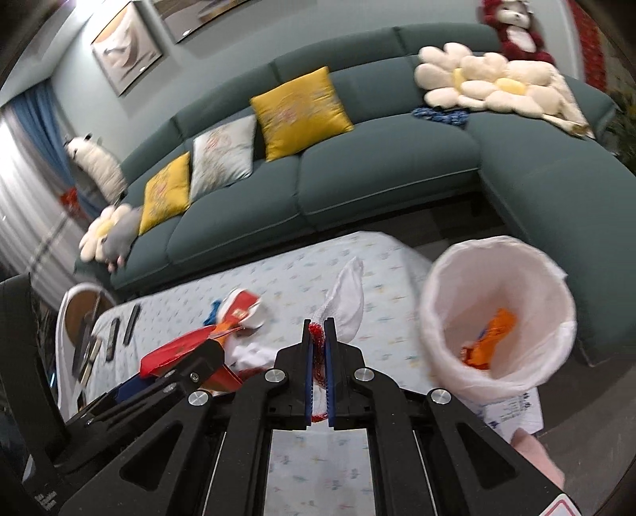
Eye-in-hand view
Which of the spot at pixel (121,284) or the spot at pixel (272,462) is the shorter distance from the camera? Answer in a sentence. Pretty sure it's the spot at pixel (272,462).
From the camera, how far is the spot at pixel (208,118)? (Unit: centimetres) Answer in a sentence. That's 119 cm.
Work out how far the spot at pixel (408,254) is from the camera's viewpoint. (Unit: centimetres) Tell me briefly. Depth: 46 cm.
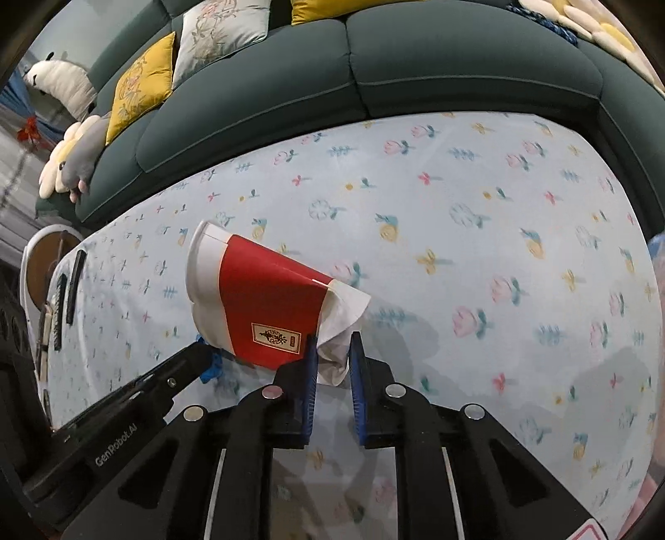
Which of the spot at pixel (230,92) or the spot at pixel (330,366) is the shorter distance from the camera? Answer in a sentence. Pretty sure it's the spot at pixel (330,366).
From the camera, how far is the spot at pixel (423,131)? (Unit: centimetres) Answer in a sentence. That's 18 cm.
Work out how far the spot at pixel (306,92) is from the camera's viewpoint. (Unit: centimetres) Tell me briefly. Depth: 46 cm.
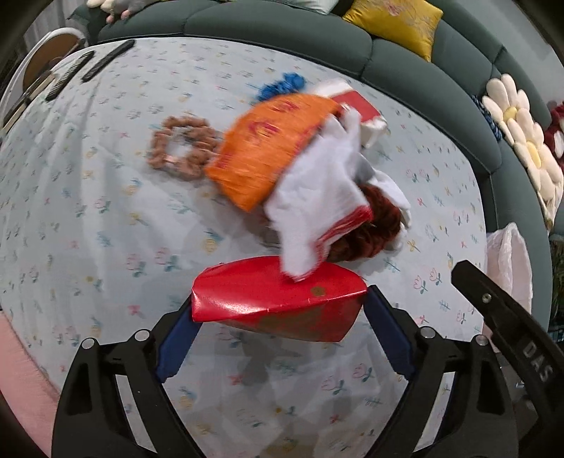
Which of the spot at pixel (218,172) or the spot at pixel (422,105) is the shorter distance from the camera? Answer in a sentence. Pretty sure it's the spot at pixel (218,172).
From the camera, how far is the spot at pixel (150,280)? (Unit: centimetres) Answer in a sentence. That's 15 cm.
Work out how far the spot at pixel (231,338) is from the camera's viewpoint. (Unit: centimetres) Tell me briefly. Depth: 15 cm.
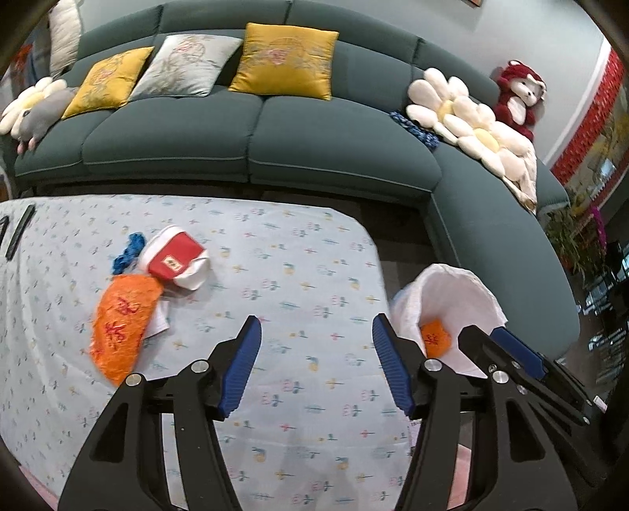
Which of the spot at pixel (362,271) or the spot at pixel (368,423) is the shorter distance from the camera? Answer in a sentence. Pretty sure it's the spot at pixel (368,423).
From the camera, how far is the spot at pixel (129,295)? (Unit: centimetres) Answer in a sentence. That's 23 cm.
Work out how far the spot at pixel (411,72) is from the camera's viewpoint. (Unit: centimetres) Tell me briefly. Depth: 97 cm.
